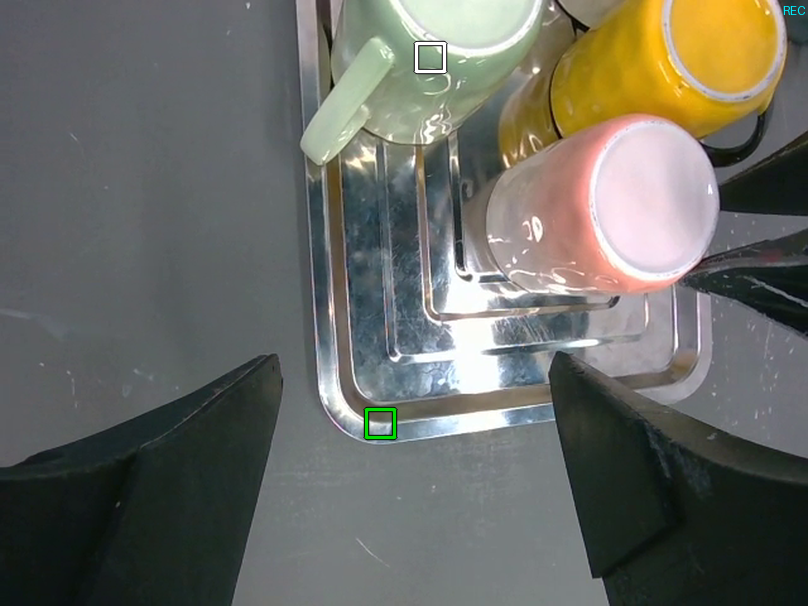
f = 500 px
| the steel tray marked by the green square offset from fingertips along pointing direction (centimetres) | 4.3 |
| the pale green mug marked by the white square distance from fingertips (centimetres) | 12.5 |
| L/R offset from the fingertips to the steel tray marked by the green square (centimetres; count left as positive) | +1.8 |
